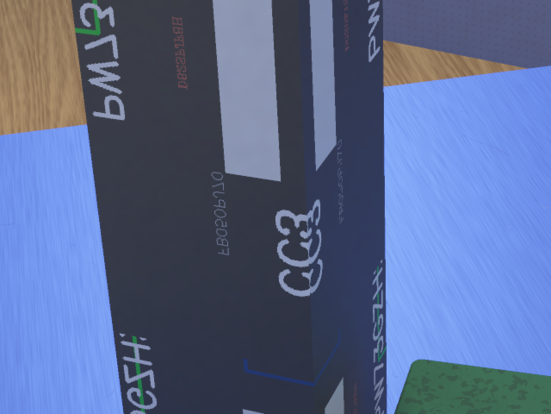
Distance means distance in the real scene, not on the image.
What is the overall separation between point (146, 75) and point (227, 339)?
0.288ft

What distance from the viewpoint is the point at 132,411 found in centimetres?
47.3

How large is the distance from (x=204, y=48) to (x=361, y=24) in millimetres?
57

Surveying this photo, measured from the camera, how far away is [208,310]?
0.44 m

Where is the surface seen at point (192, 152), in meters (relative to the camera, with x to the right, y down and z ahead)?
(-0.024, -0.016, 0.412)

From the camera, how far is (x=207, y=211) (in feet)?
1.38

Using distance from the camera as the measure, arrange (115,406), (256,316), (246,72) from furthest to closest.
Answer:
(115,406) → (256,316) → (246,72)

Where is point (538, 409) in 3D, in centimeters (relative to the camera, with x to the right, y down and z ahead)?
(8.5, 6.5, 46.8)

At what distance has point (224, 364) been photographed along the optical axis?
447 millimetres

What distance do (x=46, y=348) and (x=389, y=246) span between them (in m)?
0.16

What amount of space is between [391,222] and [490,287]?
0.220ft

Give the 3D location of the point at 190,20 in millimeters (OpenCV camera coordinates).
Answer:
(-23, -50, 390)

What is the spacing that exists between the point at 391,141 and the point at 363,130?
10.71 inches

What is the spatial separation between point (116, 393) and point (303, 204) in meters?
0.18

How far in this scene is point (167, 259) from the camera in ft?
1.43

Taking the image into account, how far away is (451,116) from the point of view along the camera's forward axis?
0.74 meters

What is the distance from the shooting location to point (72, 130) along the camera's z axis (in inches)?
29.25

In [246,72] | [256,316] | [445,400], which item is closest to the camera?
[246,72]

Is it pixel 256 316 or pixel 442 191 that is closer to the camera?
pixel 256 316

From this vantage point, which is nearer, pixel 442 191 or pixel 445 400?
pixel 445 400

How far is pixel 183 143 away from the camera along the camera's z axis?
411mm

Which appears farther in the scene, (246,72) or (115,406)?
(115,406)

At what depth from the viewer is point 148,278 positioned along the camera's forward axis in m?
0.44
